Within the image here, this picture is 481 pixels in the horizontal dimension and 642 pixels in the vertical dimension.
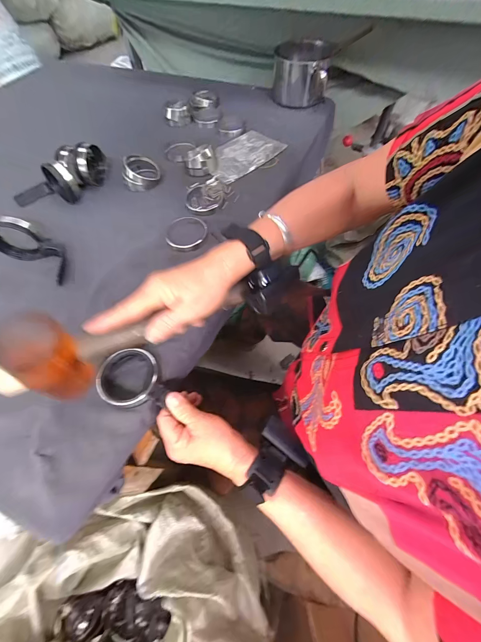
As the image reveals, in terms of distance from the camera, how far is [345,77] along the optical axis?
2.273 ft

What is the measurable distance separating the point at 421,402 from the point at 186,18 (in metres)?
0.966

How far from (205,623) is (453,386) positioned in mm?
548

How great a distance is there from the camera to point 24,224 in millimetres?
411

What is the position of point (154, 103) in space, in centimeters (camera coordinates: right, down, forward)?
(-27.4, -69.0, 84.5)

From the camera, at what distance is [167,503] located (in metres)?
0.504

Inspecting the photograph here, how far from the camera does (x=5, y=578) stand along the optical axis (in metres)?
0.476

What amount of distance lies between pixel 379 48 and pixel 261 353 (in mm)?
781

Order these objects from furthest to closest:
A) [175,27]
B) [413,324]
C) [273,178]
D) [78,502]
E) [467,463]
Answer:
[175,27] > [273,178] > [78,502] > [413,324] > [467,463]

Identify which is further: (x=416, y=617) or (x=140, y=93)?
(x=140, y=93)

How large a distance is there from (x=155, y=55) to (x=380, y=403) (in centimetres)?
103.7

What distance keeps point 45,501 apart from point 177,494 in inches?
12.37

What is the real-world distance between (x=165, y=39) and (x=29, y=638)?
1.291 meters

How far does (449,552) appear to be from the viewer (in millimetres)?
153

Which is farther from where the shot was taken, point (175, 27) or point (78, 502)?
point (175, 27)

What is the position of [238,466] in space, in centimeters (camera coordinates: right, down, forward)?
(-0.2, 16.3, 29.8)

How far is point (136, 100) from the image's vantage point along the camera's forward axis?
83.2 centimetres

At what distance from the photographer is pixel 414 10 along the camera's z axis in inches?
18.97

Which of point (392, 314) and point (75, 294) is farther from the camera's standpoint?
point (75, 294)

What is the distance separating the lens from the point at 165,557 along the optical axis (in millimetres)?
464

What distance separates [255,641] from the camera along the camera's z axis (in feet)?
1.471

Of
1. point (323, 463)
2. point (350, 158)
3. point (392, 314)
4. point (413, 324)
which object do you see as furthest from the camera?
point (350, 158)

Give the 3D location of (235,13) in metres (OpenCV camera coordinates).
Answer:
(-0.011, -0.659, 0.572)
